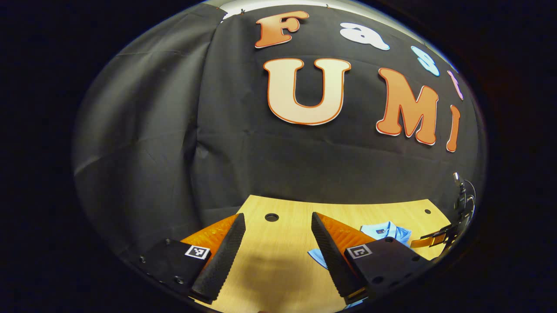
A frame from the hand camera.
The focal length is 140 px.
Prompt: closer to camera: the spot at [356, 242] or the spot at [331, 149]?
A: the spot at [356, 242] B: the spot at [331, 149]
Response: A

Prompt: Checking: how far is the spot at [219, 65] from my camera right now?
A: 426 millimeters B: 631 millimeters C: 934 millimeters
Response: A

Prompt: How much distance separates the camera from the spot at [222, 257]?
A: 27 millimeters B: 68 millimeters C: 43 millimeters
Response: B

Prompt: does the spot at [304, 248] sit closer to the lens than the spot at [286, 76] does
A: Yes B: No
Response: A

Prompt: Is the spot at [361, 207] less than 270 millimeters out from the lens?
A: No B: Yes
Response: A

